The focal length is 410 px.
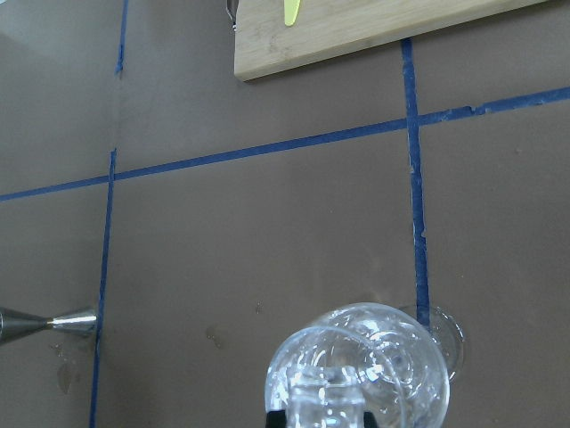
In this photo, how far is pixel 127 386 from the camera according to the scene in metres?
0.486

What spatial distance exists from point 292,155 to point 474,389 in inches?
10.40

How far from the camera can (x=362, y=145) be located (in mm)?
393

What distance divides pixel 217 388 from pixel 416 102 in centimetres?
34.4

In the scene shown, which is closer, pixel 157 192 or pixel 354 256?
pixel 354 256

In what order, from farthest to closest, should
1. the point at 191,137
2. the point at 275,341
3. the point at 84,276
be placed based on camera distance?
the point at 84,276, the point at 191,137, the point at 275,341

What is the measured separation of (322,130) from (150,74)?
0.926 ft

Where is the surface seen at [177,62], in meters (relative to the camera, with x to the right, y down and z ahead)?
(-0.141, -0.195, 0.535)

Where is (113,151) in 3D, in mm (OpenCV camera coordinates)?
(-238, -85, 569)

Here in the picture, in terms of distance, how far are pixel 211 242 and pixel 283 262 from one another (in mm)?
95

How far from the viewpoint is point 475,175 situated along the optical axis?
341mm

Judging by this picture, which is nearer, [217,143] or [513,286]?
[513,286]

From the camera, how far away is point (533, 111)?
1.076ft

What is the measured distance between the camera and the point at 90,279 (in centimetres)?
54.9

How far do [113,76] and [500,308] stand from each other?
0.569m

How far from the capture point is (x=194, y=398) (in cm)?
43.8

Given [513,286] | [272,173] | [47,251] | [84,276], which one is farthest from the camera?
[47,251]

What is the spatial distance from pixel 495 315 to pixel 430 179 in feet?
0.395

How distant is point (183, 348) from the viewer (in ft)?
1.495

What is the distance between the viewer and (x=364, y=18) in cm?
39.6

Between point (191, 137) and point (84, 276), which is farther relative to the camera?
point (84, 276)

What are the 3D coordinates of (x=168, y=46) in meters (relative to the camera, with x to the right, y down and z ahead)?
(-0.156, -0.221, 0.549)

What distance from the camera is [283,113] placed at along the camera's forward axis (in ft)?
1.452
